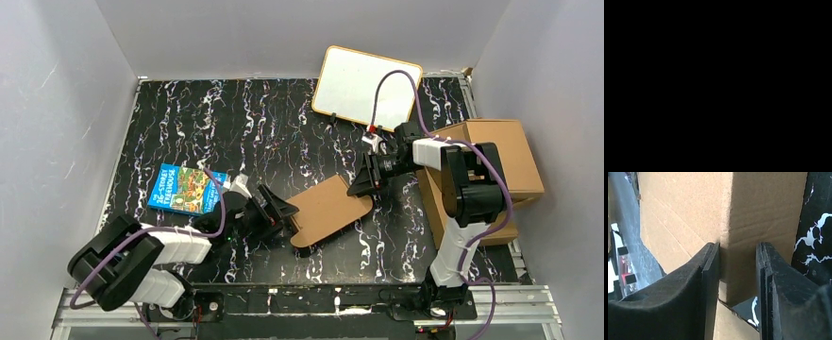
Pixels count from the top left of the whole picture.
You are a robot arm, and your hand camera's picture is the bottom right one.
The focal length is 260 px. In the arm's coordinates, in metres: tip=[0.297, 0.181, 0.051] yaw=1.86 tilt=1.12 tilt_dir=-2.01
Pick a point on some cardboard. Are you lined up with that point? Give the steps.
Cardboard: pixel (706, 183)
Spot straight below the gripper: (789, 236)
Offset right in the picture ≈ -0.014 m
Offset up in the picture ≈ 0.037 m
Picture right, in the arm's axes = (cos(yaw), sin(yaw)) = (cos(1.86), sin(1.86)) = (-0.285, 0.958)
Picture up, in the arm's axes = (-sin(yaw), cos(yaw)) = (-0.958, -0.285)
Move = offset right · picture right + offset up · picture up = -0.014 · (-0.285, 0.958) + 0.037 · (-0.958, -0.285) = (-0.031, -0.024) m
New position = tip + move = (0.297, 0.181) + (-0.031, -0.024) = (0.266, 0.157) m
Distance to move = √((-0.031)² + (-0.024)²) = 0.039 m
Lined up (within 0.02 m)? 0.039 ≥ 0.02, so no
